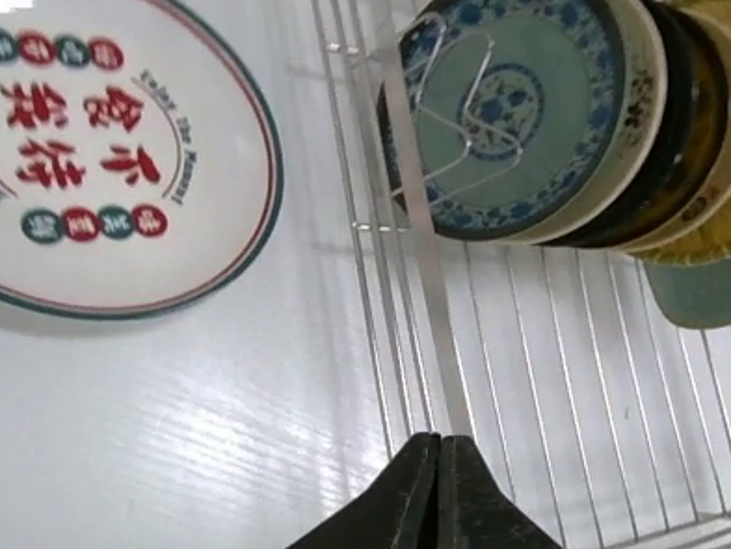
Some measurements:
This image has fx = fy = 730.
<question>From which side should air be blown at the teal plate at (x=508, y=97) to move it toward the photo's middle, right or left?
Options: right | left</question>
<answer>right</answer>
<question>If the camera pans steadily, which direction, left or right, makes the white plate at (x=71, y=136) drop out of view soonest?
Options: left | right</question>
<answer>right</answer>
